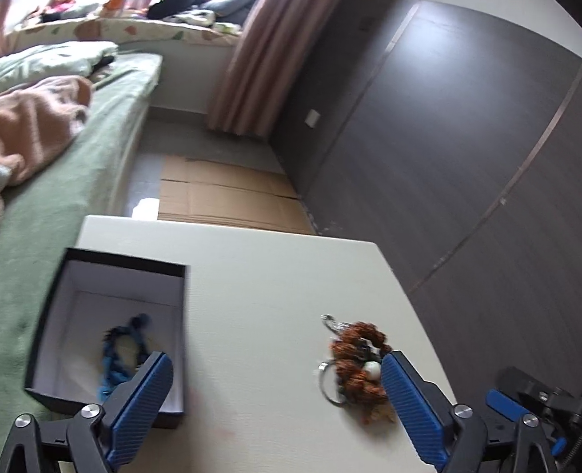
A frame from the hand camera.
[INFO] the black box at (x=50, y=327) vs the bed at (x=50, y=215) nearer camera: black box
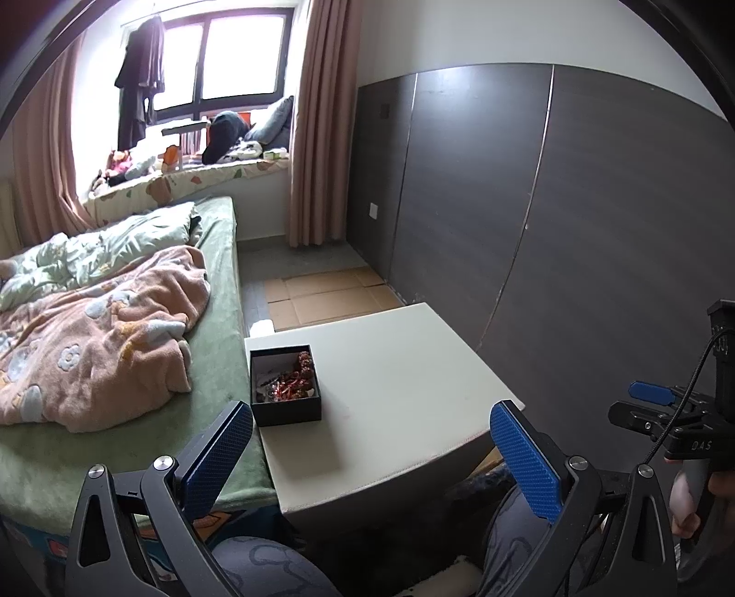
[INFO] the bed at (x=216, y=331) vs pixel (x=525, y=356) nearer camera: bed at (x=216, y=331)
